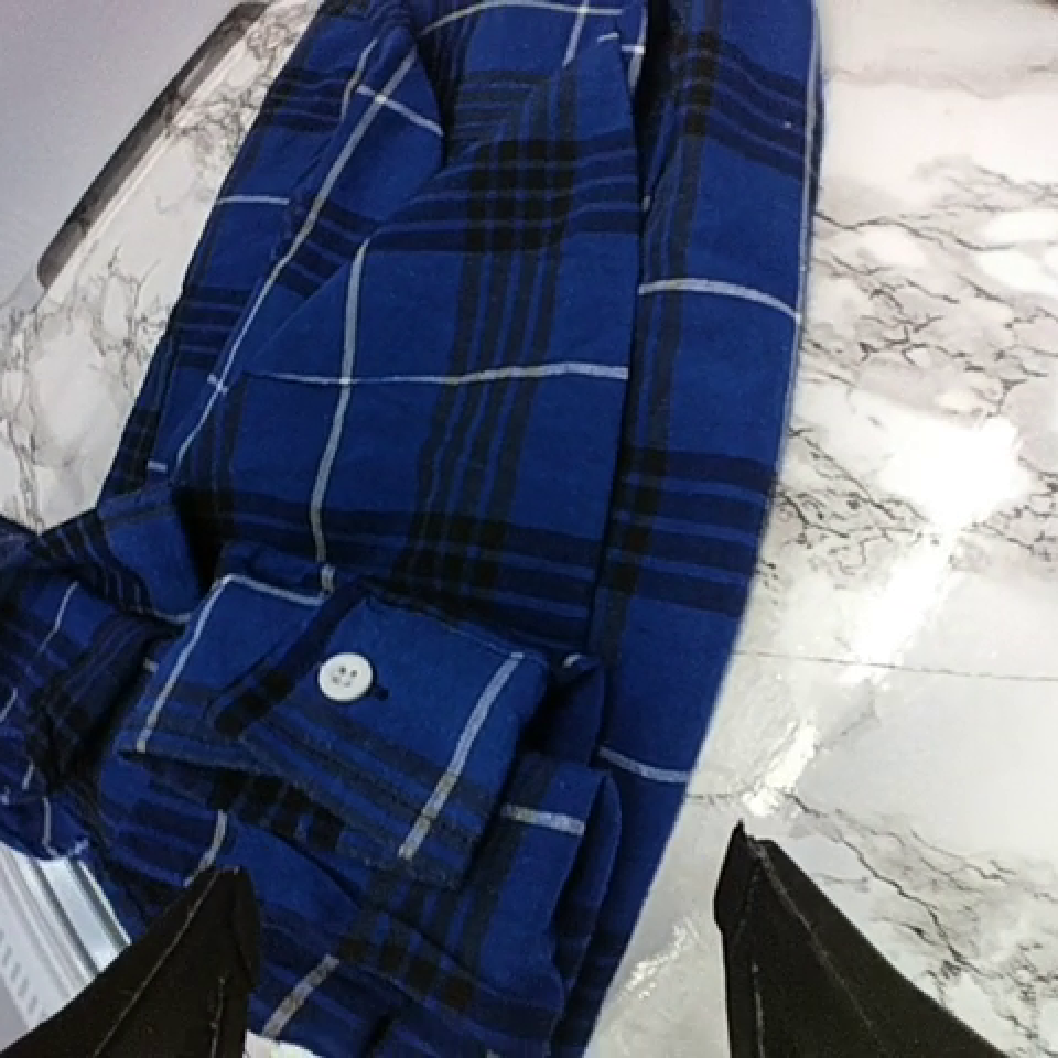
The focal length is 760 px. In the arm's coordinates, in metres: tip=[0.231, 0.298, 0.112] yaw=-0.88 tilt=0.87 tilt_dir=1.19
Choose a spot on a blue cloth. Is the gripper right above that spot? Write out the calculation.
Blue cloth: at (452, 435)
Where the gripper would land: (621, 845)
Offset right in the picture ≈ -0.049 m
Offset up in the picture ≈ 0.108 m
Picture right, in the arm's axes = (cos(yaw), sin(yaw)) = (cos(-0.88), sin(-0.88)) = (0.637, -0.771)
Picture up, in the arm's axes = (-sin(yaw), cos(yaw)) = (0.771, 0.637)
Move = offset right · picture right + offset up · picture up = -0.049 · (0.637, -0.771) + 0.108 · (0.771, 0.637) = (0.052, 0.107) m
Goal = tip + move = (0.231, 0.298) + (0.052, 0.107) = (0.283, 0.405) m
Distance to move = √(0.052² + 0.107²) = 0.119 m
Lined up (within 0.02 m)? 0.119 ≥ 0.02, so no
